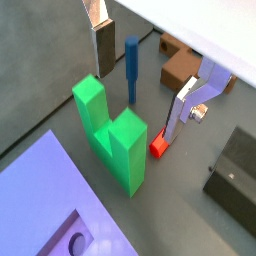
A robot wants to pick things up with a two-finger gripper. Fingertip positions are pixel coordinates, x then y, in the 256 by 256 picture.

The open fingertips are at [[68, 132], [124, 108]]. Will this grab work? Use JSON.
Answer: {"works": true}

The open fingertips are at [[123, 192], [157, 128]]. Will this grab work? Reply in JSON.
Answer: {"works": false, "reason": "off_balance"}

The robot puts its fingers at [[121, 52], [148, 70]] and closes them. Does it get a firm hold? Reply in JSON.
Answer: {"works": true}

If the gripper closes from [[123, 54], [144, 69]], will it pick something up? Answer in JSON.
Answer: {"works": true}

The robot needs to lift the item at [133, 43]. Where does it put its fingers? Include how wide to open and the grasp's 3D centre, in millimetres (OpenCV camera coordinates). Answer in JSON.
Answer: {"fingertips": [[119, 63], [144, 62]], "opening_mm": 43, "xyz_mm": [12, -85, 266]}

